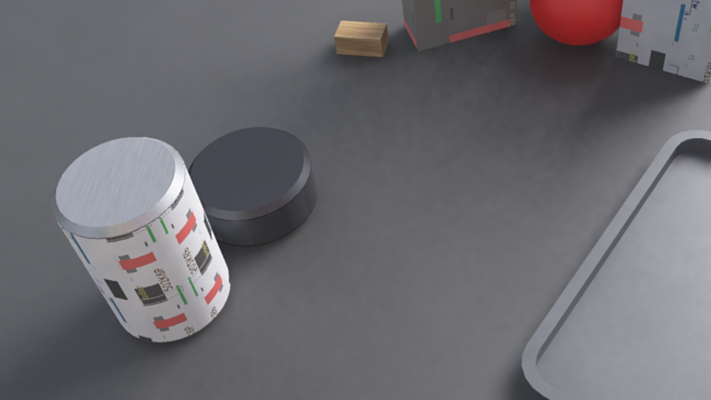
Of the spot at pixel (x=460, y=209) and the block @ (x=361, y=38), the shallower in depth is the spot at pixel (x=460, y=209).
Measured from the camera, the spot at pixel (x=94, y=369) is 19.6 inches away.
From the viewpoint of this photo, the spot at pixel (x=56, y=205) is 17.2 inches away.
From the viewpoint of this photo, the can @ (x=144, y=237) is 16.9 inches away.
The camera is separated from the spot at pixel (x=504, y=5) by 25.4 inches.
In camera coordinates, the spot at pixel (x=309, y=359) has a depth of 19.0 inches.
